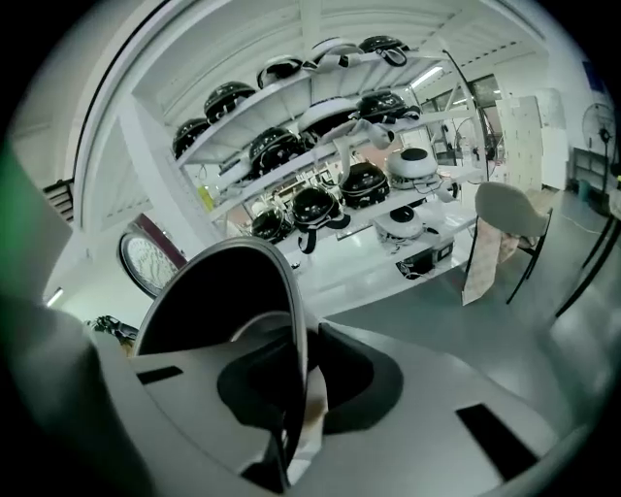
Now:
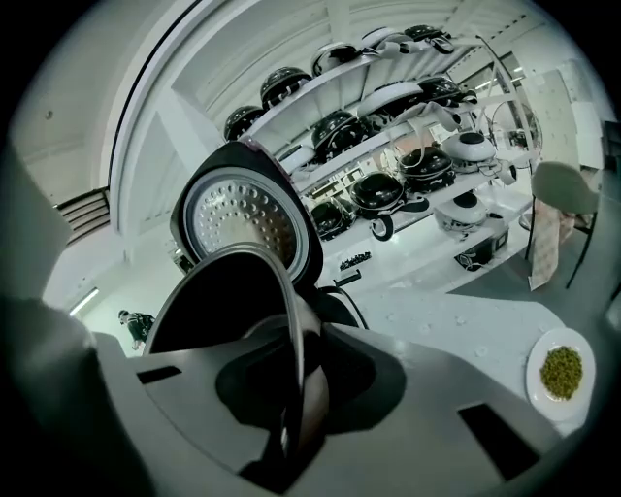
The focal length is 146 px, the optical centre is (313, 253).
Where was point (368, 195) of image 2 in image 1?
[300, 209]
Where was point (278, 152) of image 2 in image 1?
[230, 159]
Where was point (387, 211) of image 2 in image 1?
[314, 226]
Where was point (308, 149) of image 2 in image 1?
[245, 164]
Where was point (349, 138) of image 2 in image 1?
[275, 158]
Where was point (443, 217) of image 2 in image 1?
[380, 230]
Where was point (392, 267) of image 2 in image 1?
[326, 274]
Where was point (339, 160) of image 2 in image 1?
[267, 179]
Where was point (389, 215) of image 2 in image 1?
[315, 230]
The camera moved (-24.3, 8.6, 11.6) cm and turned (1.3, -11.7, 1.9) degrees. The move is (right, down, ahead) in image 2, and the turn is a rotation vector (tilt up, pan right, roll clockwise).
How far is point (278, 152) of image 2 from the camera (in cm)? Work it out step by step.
Same point in image 1: (230, 159)
Lens distortion: too large to triangulate
Depth: about 118.2 cm
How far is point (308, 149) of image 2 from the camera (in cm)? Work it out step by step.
Same point in image 1: (245, 164)
Lens distortion: too large to triangulate
Depth: about 75.1 cm
